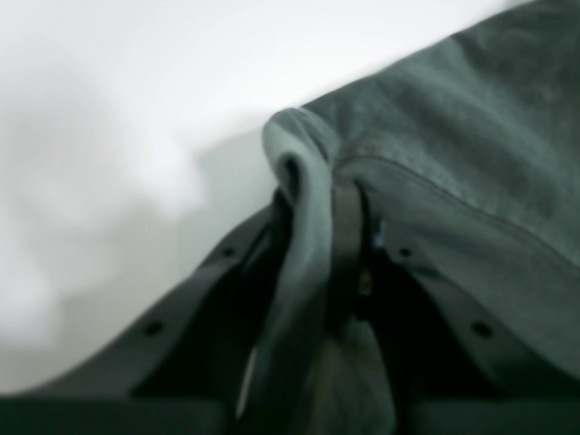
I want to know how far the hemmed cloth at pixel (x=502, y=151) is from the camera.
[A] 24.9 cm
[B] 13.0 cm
B
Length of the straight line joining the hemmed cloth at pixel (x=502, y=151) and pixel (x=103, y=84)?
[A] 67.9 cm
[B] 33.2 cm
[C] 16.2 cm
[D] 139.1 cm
C
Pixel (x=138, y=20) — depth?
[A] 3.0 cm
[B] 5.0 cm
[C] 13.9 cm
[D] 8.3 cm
C
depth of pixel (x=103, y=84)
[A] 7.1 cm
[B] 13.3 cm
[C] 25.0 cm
B
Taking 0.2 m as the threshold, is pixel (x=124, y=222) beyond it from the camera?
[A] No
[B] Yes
A
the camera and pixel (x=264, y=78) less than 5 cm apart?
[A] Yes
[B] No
B
